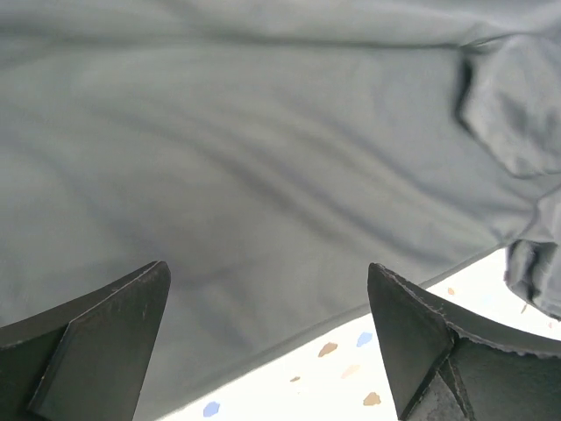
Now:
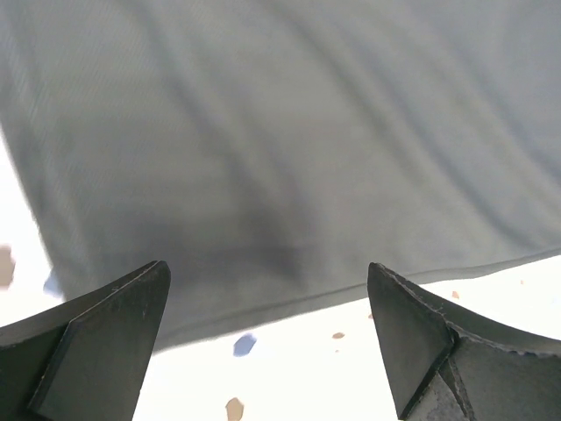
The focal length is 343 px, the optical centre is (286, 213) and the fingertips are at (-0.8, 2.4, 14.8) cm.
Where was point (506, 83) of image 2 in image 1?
[385, 139]
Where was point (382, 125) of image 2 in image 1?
[287, 201]
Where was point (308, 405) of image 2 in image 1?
out of view
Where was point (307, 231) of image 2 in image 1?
[243, 299]
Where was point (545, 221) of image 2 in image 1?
[452, 239]
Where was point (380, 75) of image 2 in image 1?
[275, 162]
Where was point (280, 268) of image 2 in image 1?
[224, 332]
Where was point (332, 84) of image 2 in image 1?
[235, 180]
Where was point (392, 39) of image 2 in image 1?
[279, 132]
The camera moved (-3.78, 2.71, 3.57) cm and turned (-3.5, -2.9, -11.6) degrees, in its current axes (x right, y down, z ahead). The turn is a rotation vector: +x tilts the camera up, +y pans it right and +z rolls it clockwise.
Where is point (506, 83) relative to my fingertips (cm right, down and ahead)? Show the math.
Same point in image 1: (385, 139)
Lens distortion: small
With the camera's turn undone = (385, 139) rotated by (3.5, 2.9, 11.6) degrees = (421, 139)
Shift in x = 421 - 506 = -85 px
Pixels from centre = 421 - 286 = 135 px
Depth = (focal length * move right - pixels from centre * move ahead) / shift = (343 * (-3.78) - 135 * 3.57) / (-85) = (-1296.54 - 481.95) / (-85) = -1778.49 / (-85) = 20.9 cm
Right of the camera: about 13.6 cm
Down from the camera: about -8.0 cm
From the fingertips = (right, down, depth) - fingertips = (13.6, -8.0, 20.9) - (-0.8, 2.4, 14.8) = (14.4, -10.4, 6.1) cm
Is that point where the fingertips would close? no
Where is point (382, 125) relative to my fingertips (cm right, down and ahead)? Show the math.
Same point in image 1: (287, 201)
Lens distortion: small
With the camera's turn undone = (287, 201) rotated by (3.5, 2.9, 11.6) degrees = (309, 182)
Shift in x = 309 - 382 = -73 px
Pixels from centre = 309 - 286 = 23 px
Depth = (focal length * move right - pixels from centre * move ahead) / shift = (343 * (-3.78) - 23 * 3.57) / (-73) = (-1296.54 - 82.11) / (-73) = -1378.65 / (-73) = 18.9 cm
Right of the camera = (x - centre x) * depth / focal length = (382 - 286) * 18.9 / 343 = 5.3 cm
Down from the camera = (y - centre y) * depth / focal length = (125 - 213) * 18.9 / 343 = -4.8 cm
From the fingertips = (right, down, depth) - fingertips = (5.3, -4.8, 18.9) - (-0.8, 2.4, 14.8) = (6.1, -7.2, 4.1) cm
Is that point where the fingertips would close? no
